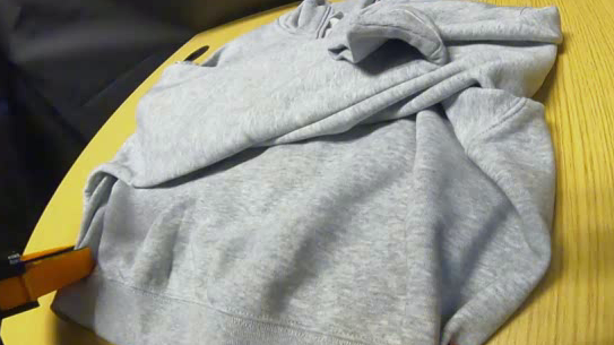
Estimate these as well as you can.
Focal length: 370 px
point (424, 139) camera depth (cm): 19.8
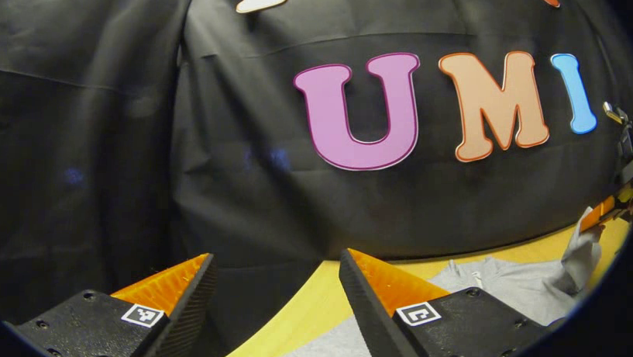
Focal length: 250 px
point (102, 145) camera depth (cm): 36.1
